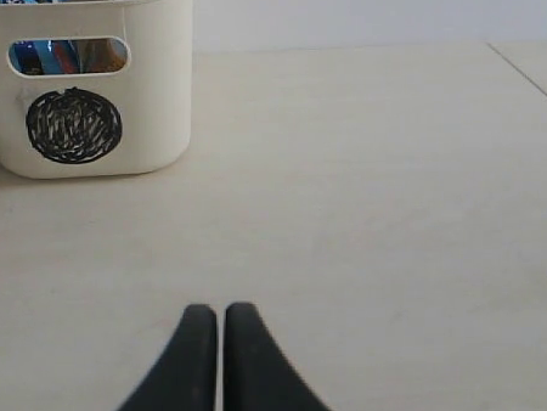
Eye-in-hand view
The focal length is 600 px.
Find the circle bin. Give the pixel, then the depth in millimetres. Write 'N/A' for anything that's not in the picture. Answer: (159, 65), 412 mm
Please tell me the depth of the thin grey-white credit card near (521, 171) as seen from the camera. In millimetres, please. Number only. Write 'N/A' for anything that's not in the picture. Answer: N/A
